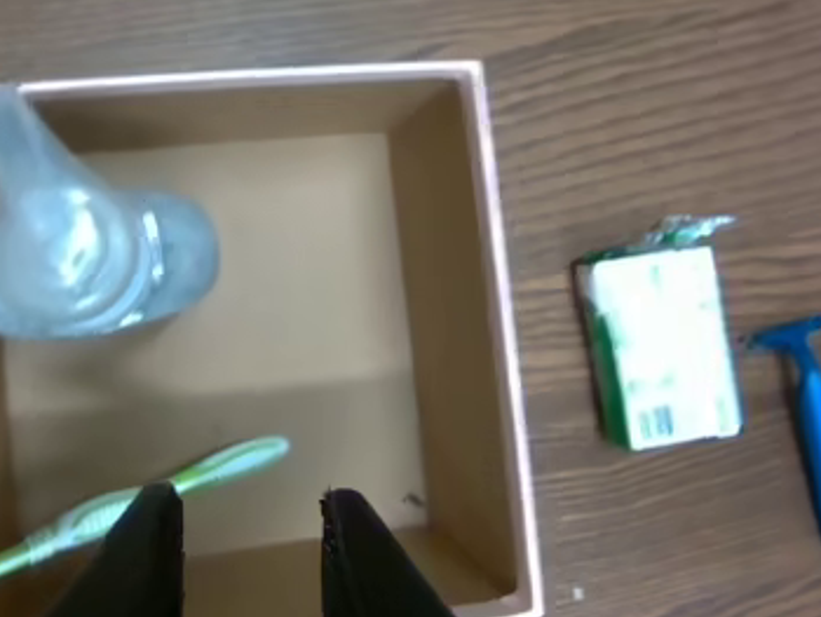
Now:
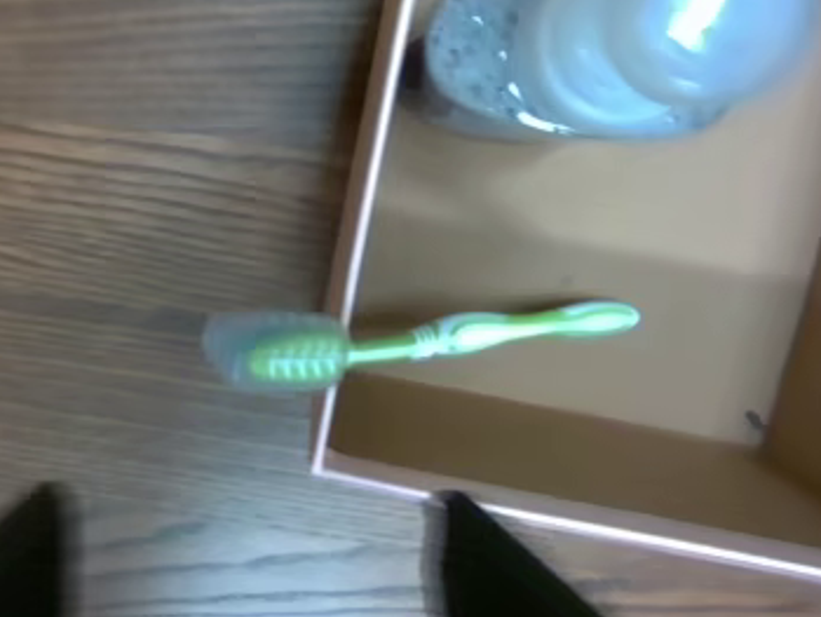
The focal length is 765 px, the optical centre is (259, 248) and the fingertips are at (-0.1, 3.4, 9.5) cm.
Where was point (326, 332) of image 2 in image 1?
out of view
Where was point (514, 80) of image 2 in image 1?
[21, 309]
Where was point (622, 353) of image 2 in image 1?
[282, 479]
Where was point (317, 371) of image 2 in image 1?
out of view
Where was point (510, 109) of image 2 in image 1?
[33, 327]
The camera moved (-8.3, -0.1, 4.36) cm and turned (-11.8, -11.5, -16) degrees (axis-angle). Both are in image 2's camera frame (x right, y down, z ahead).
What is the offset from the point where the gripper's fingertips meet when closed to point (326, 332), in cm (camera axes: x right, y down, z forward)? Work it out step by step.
Same point in image 1: out of view, so can't triangulate
Estimated depth ~ 19.0 cm
Right of the camera = (x - centre x) * depth / focal length = (326 - 259) * 19.0 / 765 = 1.7 cm
Down from the camera = (y - centre y) * depth / focal length = (332 - 248) * 19.0 / 765 = 2.1 cm
From the fingertips = (right, down, depth) - fingertips = (1.7, 2.1, 19.0) - (-0.1, 3.4, 9.5) = (1.8, -1.3, 9.5) cm
Is that point where the fingertips would close? no
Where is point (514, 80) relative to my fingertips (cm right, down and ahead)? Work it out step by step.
Same point in image 1: (21, 309)
Lens distortion: small
Without the rotation = (21, 309) rotated by (11.8, 11.5, 16) degrees = (193, 108)
Disparity in x = 193 - 514 = -321 px
Pixels from centre = 193 - 259 = -66 px
Depth = (focal length * move right - pixels from centre * move ahead) / disparity = (765 * (-8.3) - (-66) * 4.36) / (-321) = (-6349.5 - (-287.76)) / (-321) = -6061.74 / (-321) = 18.9 cm
Right of the camera = (x - centre x) * depth / focal length = (514 - 259) * 18.9 / 765 = 6.3 cm
Down from the camera = (y - centre y) * depth / focal length = (80 - 248) * 18.9 / 765 = -4.2 cm
From the fingertips = (right, down, depth) - fingertips = (6.3, -4.2, 18.9) - (-0.1, 3.4, 9.5) = (6.4, -7.6, 9.4) cm
Is that point where the fingertips would close? no
